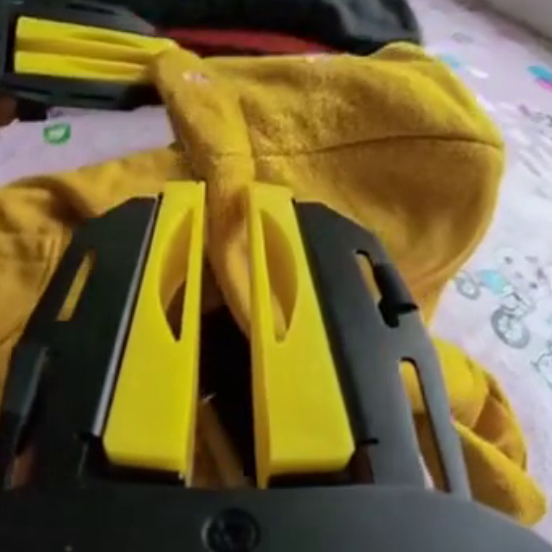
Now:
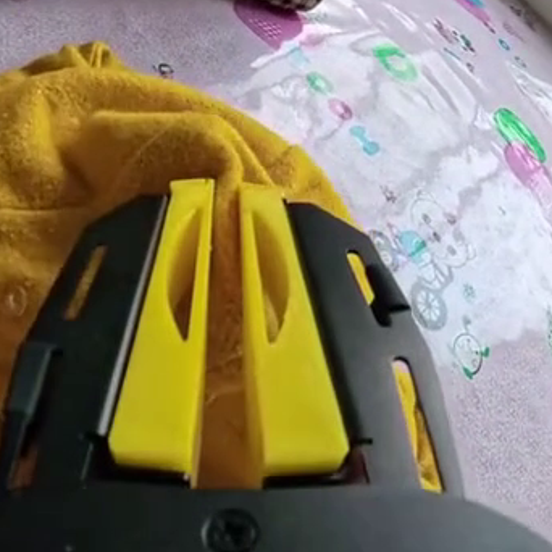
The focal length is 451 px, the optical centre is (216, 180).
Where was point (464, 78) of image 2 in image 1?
[548, 149]
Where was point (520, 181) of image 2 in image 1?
out of view
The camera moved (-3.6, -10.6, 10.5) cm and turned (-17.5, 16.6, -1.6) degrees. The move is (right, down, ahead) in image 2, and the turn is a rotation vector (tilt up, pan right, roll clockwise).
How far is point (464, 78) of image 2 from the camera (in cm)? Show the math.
Match in image 1: (548, 149)
Lens distortion: too large to triangulate
Estimated depth ≈ 75.9 cm
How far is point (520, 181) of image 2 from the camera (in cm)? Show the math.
Match in image 1: out of view, so can't triangulate
Estimated depth ≈ 63.6 cm
